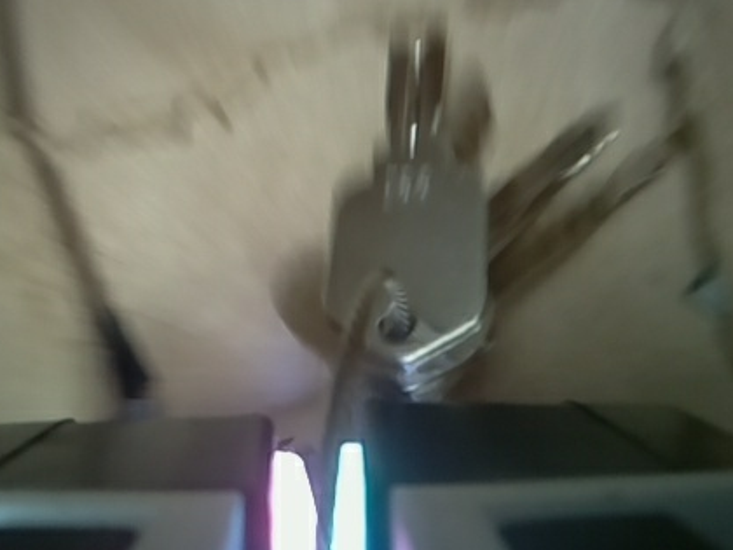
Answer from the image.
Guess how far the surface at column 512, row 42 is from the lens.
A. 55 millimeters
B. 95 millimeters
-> B
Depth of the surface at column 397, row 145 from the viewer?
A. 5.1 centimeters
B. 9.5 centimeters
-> B
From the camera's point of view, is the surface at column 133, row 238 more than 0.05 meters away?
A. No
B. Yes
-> B
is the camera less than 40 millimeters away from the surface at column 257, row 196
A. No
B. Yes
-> A
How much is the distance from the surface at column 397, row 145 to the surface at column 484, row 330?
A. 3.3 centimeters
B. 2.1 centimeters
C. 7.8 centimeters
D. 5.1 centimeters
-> A
